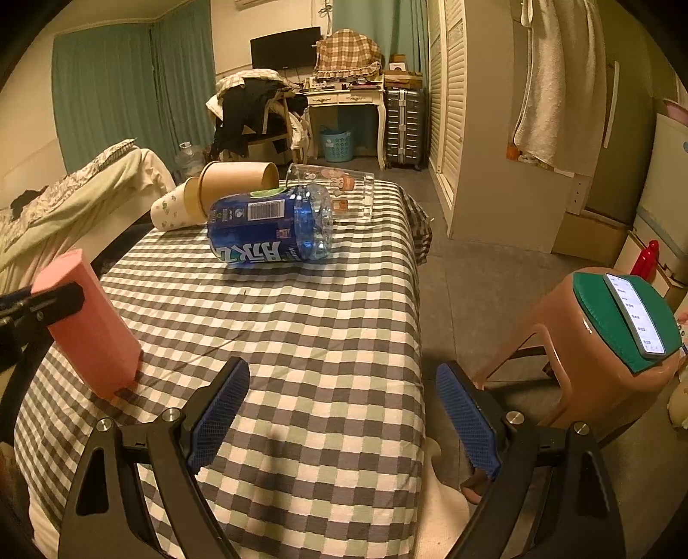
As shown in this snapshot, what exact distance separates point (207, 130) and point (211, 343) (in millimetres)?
3439

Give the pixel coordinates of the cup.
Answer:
[88,320]

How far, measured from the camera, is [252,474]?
108 mm

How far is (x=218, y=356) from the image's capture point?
0.563ft

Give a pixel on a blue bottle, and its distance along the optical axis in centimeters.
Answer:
(268,228), 21.3 centimeters

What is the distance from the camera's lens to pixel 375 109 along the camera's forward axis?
6.395 feet

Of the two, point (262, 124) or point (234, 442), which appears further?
point (262, 124)

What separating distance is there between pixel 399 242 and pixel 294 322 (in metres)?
0.139

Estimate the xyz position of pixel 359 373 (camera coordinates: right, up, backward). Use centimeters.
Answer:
(0.9, -5.1, -15.5)

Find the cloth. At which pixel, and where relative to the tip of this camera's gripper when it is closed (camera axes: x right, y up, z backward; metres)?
(327, 326), offset (-0.014, 0.010, -0.058)

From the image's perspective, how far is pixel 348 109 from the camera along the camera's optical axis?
205.4 centimetres

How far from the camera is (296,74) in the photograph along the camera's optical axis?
1.922 m

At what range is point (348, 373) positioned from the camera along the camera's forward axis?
156mm

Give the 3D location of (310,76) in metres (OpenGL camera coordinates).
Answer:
(-0.329, 2.039, -1.927)

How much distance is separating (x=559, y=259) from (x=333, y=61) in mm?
2329

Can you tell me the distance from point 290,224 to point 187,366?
0.453 ft

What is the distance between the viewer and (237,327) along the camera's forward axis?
0.629 feet

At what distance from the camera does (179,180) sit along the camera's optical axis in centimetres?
221.5

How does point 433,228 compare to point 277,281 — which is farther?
point 433,228
